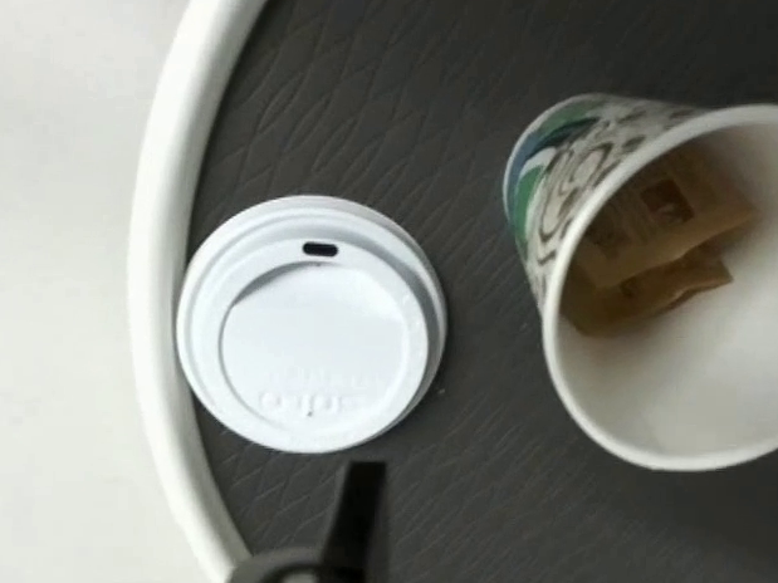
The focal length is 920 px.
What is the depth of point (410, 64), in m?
0.291
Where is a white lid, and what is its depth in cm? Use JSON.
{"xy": [312, 299], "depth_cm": 30.2}
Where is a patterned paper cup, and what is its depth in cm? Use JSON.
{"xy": [698, 391], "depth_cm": 25.3}
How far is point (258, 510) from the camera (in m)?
0.352
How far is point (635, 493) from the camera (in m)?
0.375
